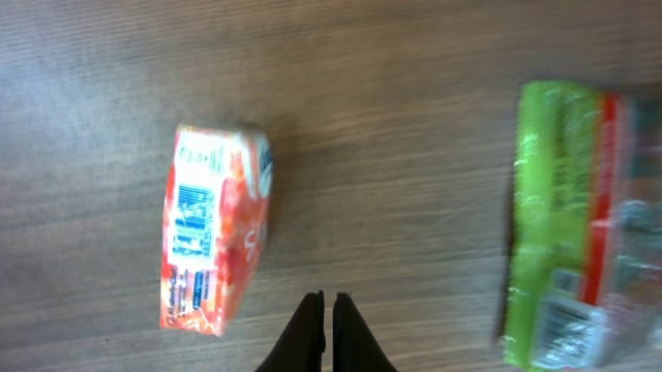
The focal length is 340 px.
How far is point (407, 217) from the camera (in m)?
0.17
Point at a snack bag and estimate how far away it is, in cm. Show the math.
Position in the image: (219, 181)
Edge pixels: (203, 333), (224, 131)
Size in the image = √((224 − 203)² + (333 − 131)²) = 203 px
True size ≈ 7.1 cm
Depth = focal length × true size / size in the image = 340 × 7.1 / 203 = 11.9 cm
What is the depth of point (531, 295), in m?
0.16
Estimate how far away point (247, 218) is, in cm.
11.9
